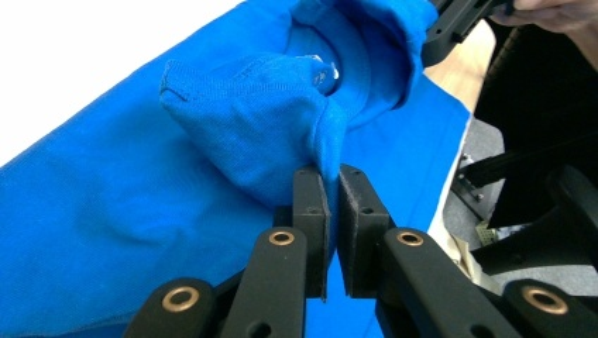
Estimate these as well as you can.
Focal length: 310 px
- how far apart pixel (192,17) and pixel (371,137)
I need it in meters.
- 0.146 meters or so.
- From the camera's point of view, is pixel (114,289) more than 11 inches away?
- Nope
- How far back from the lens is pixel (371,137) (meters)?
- 0.231 meters.
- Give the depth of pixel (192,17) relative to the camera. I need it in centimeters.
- I'd say 19.0 centimeters.
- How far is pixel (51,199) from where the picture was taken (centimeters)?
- 13.0 centimeters from the camera.
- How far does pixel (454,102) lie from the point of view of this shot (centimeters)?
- 30.1 centimeters, roughly.
